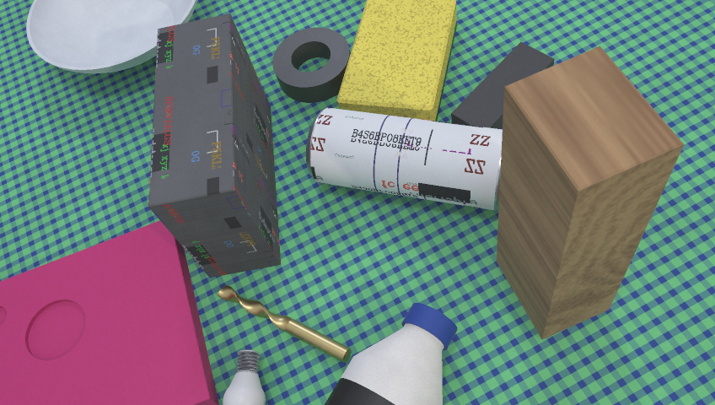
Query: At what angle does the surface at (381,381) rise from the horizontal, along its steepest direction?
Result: Approximately 3°.
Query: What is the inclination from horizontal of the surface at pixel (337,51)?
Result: Approximately 0°.
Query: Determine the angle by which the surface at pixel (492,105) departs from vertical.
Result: Approximately 90°.
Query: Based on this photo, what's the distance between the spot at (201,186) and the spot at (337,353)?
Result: Approximately 0.13 m.
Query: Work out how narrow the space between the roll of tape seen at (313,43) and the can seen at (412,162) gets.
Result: Approximately 0.04 m.
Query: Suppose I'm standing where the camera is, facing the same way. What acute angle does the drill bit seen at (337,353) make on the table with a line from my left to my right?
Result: Approximately 30°.
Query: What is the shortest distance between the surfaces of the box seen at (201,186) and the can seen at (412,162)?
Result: Approximately 0.03 m.
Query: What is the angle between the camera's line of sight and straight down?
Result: Approximately 32°.
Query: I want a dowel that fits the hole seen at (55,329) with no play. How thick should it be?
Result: Approximately 0.04 m.
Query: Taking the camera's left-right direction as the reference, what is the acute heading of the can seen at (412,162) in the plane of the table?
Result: Approximately 16°.
